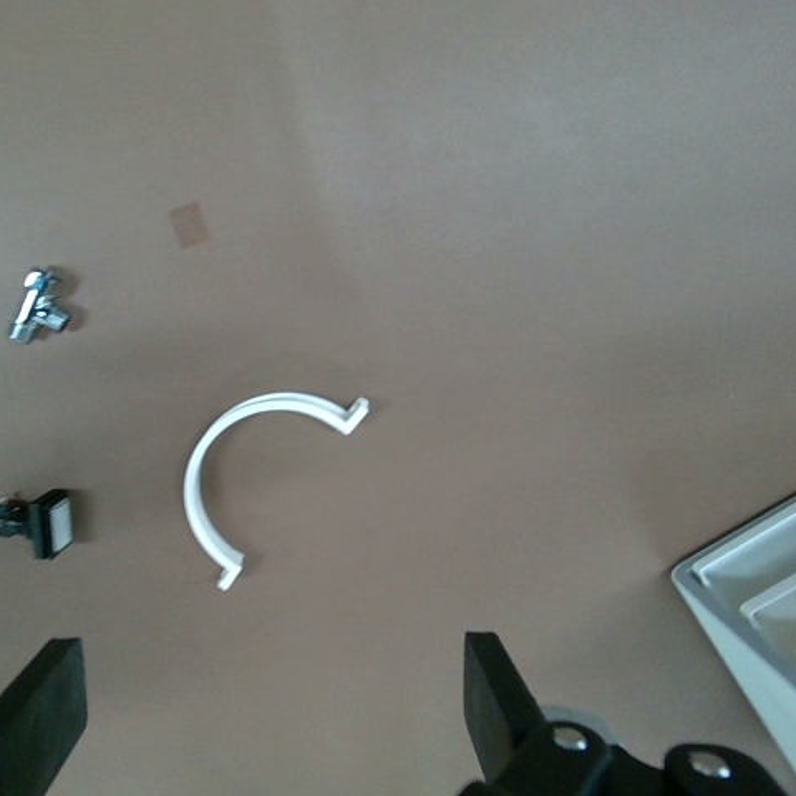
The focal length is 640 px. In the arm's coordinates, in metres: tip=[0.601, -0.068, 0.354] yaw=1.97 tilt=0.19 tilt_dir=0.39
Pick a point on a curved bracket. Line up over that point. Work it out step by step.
Curved bracket: at (307, 405)
Going straight down, the gripper lands at: (305, 359)
Error right in the image ≈ 0.001 m
Error up in the image ≈ -0.033 m
Image right, in the arm's axes = (cos(yaw), sin(yaw)) = (cos(1.97), sin(1.97)) = (-0.389, 0.921)
Image up, in the arm's axes = (-sin(yaw), cos(yaw)) = (-0.921, -0.389)
Move = error right × image right + error up × image up = 0.001 × (-0.389, 0.921) + (-0.033) × (-0.921, -0.389) = (0.030, 0.014) m
Goal = tip + move = (0.601, -0.068) + (0.030, 0.014) = (0.631, -0.054) m
Length of the move = √(0.030² + 0.014²) = 0.033 m
Already lined up (within 0.02 m)? 0.033 ≥ 0.02, so no
